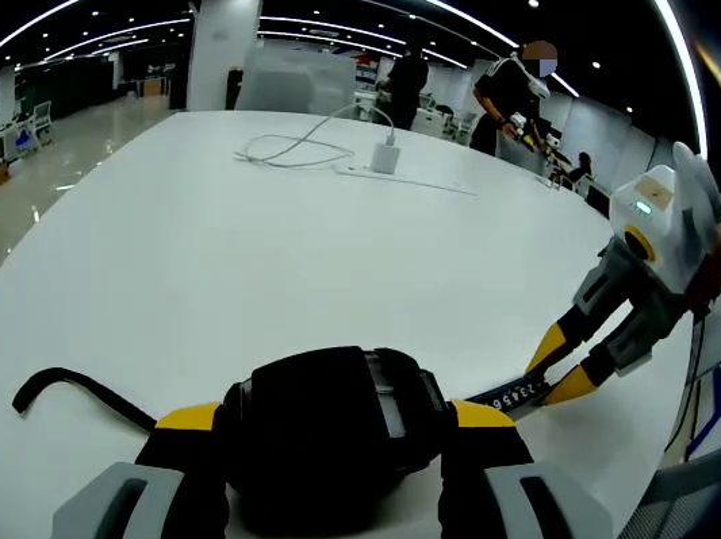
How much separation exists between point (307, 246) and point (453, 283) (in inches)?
6.11

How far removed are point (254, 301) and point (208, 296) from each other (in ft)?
0.124

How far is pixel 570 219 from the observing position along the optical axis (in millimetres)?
747

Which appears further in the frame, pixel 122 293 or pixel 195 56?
pixel 195 56

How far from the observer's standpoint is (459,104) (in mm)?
5496

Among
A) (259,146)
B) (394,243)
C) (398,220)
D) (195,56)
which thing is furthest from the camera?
(195,56)

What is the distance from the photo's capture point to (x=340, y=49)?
15.438 ft

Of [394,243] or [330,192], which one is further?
[330,192]

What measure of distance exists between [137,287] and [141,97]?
5697mm

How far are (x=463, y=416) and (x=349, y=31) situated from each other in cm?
665.8

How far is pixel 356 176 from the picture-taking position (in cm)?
47.5

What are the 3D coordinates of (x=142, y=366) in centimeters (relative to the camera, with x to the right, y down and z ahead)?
(-13.9, 6.3, 13.7)

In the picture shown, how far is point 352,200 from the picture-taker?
0.391 metres

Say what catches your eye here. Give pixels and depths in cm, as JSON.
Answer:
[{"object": "black tape measure case", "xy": [325, 434], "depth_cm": 7.0}]

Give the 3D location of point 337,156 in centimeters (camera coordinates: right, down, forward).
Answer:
(-4.5, -23.1, 54.8)

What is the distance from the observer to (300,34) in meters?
4.296

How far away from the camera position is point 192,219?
0.273 m

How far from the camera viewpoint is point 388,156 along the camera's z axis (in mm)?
475
